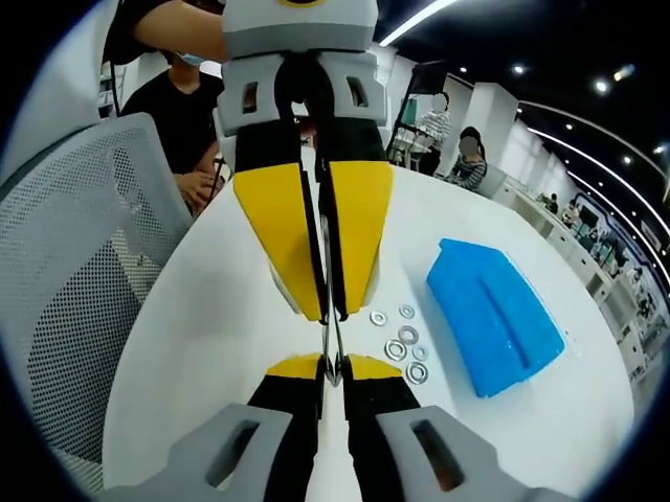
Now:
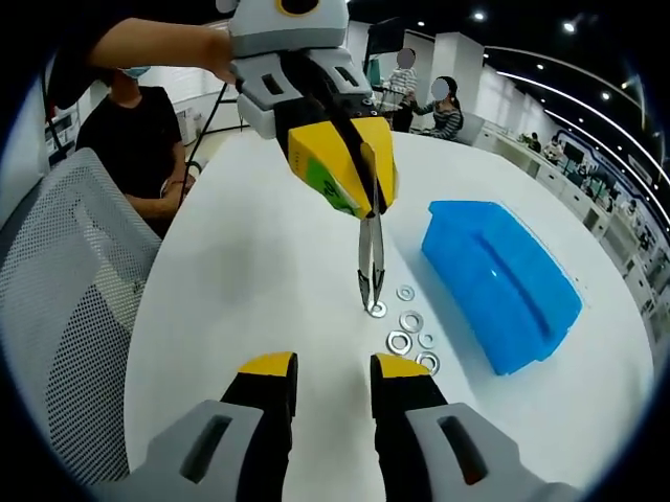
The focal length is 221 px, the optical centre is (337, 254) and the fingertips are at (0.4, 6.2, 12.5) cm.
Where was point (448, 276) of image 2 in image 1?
[446, 304]
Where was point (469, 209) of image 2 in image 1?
[474, 251]
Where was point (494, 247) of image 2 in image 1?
[491, 289]
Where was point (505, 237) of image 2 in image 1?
[502, 282]
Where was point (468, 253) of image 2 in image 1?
[466, 289]
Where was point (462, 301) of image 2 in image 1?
[455, 328]
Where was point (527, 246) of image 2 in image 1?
[521, 292]
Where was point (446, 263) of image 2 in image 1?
[446, 293]
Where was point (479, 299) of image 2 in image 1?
[471, 327]
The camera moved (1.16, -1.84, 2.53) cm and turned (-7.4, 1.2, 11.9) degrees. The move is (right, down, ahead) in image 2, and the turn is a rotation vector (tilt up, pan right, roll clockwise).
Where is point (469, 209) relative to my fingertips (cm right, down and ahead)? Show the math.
In image 1: (474, 251)
Lens distortion: too large to triangulate
Depth ≈ 20.5 cm
Right of the camera ≈ 14.3 cm
Down from the camera ≈ -4.9 cm
From the fingertips = (right, down, depth) - fingertips = (14.3, -4.9, 20.5) - (0.4, 6.2, 12.5) = (13.9, -11.1, 8.0) cm
Would closing now pinch that exact spot? no
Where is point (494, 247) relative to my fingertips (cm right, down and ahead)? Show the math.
In image 1: (491, 289)
Lens distortion: too large to triangulate
Depth ≈ 22.5 cm
Right of the camera ≈ 19.6 cm
Down from the camera ≈ -0.9 cm
From the fingertips = (right, down, depth) - fingertips = (19.6, -0.9, 22.5) - (0.4, 6.2, 12.5) = (19.2, -7.1, 10.0) cm
Would closing now pinch that exact spot? no
